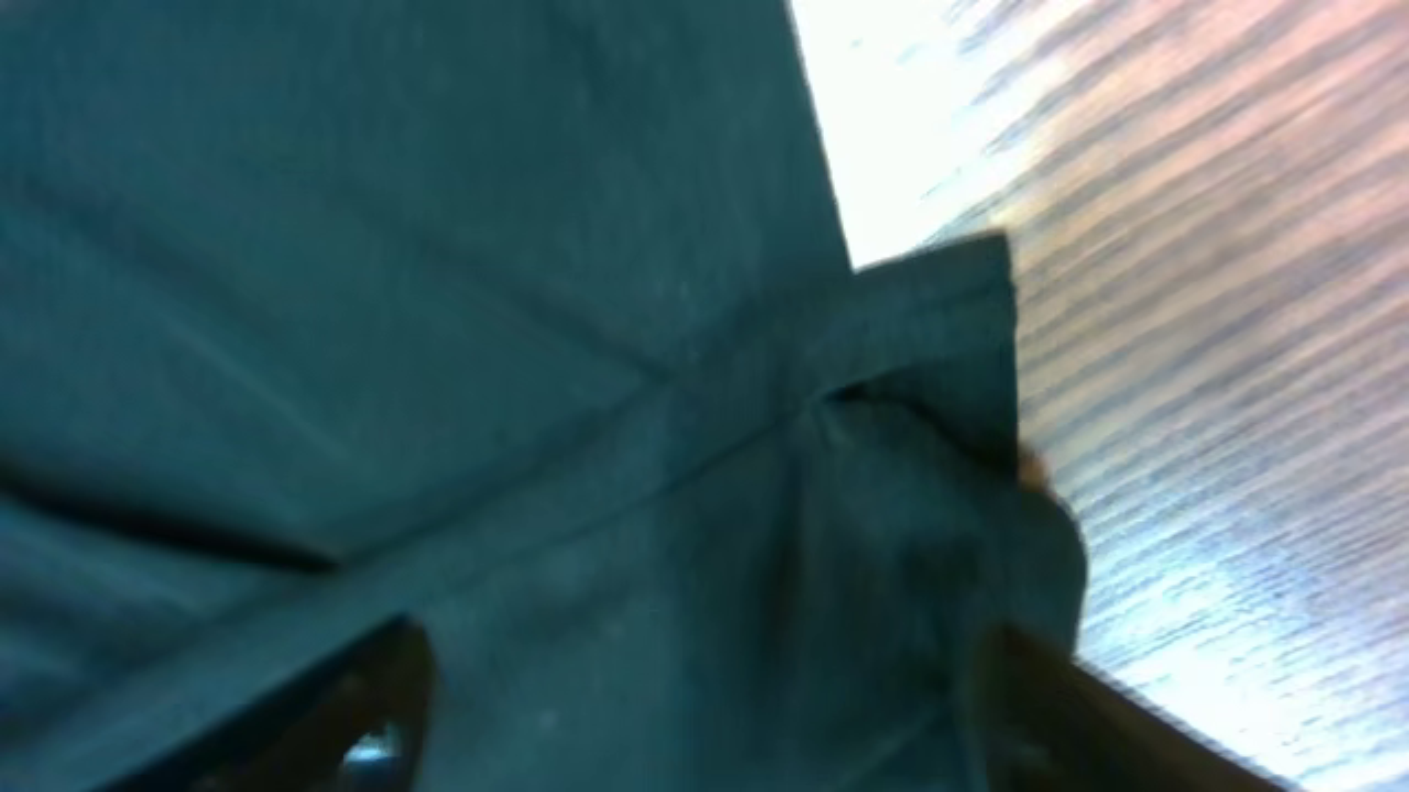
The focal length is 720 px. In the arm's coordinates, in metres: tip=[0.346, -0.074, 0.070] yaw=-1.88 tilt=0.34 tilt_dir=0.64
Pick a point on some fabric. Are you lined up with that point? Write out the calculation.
Fabric: at (463, 366)
Where the gripper would land: (790, 473)
Offset right in the image ≈ -0.086 m
Offset up in the image ≈ 0.020 m
Image right, in the arm's axes = (cos(yaw), sin(yaw)) = (cos(-1.88), sin(-1.88)) = (-0.304, -0.953)
Image up, in the arm's axes = (-sin(yaw), cos(yaw)) = (0.953, -0.304)
Move = offset right * image right + offset up * image up = -0.086 * (-0.304, -0.953) + 0.020 * (0.953, -0.304) = (0.045, 0.076) m
New position = tip + move = (0.346, -0.074) + (0.045, 0.076) = (0.391, 0.002) m
Length of the move = sqrt(0.045^2 + 0.076^2) = 0.088 m
Lined up (within 0.02 m)? 0.088 >= 0.02, so no
